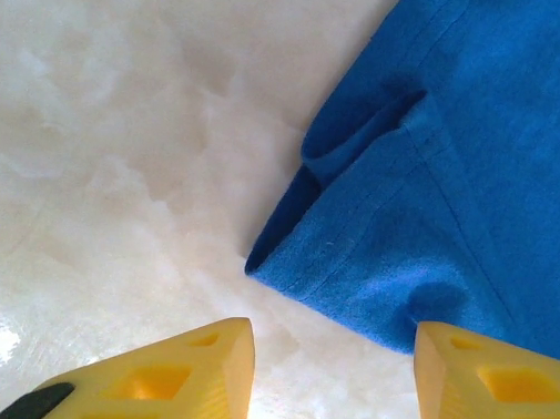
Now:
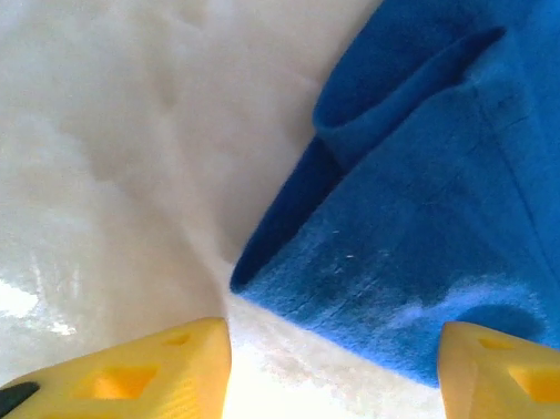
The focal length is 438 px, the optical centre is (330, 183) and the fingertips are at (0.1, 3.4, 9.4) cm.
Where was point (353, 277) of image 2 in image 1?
[331, 259]
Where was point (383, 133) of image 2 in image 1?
[348, 162]
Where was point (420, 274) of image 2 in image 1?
[377, 257]
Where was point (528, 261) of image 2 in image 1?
[455, 249]
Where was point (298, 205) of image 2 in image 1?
[292, 212]
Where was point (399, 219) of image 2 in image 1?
[361, 219]
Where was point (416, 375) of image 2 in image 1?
[380, 338]
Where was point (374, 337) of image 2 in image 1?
[347, 305]
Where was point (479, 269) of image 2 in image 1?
[418, 254]
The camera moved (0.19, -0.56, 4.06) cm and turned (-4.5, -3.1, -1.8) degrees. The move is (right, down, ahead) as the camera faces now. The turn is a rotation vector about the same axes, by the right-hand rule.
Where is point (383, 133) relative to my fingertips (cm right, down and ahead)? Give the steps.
Match in image 1: (348, 162)
Lens distortion: small
Without the rotation = (348, 162) rotated by (4.5, 3.1, 1.8) degrees = (373, 128)
Parallax in x = 373 - 383 = -10 px
Pixels from centre = 373 - 330 = 43 px
Depth = (focal length × move right - pixels from centre × move ahead) / parallax = (438 × 0.19 - 43 × 4.06) / (-10) = (83.22 - 174.58) / (-10) = -91.36 / (-10) = 9.1 cm
Right of the camera = (x - centre x) × depth / focal length = (383 - 330) × 9.1 / 438 = 1.1 cm
Down from the camera = (y - centre y) × depth / focal length = (133 - 183) × 9.1 / 438 = -1.0 cm
Offset = (right, down, depth) - fingertips = (1.1, -1.0, 9.1) - (0.1, 3.4, 9.4) = (1.0, -4.4, -0.3) cm
Would closing now pinch that exact spot? no
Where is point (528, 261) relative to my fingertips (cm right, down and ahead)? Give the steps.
Match in image 1: (455, 249)
Lens distortion: small
Without the rotation = (455, 249) rotated by (4.5, 3.1, 1.8) degrees = (478, 219)
Parallax in x = 478 - 528 = -50 px
Pixels from centre = 478 - 330 = 148 px
Depth = (focal length × move right - pixels from centre × move ahead) / parallax = (438 × 0.19 - 148 × 4.06) / (-50) = (83.22 - 600.88) / (-50) = -517.66 / (-50) = 10.4 cm
Right of the camera = (x - centre x) × depth / focal length = (528 - 330) × 10.4 / 438 = 4.7 cm
Down from the camera = (y - centre y) × depth / focal length = (261 - 183) × 10.4 / 438 = 1.9 cm
Offset = (right, down, depth) - fingertips = (4.7, 1.9, 10.4) - (0.1, 3.4, 9.4) = (4.6, -1.5, 1.0) cm
Would closing now pinch that exact spot? no
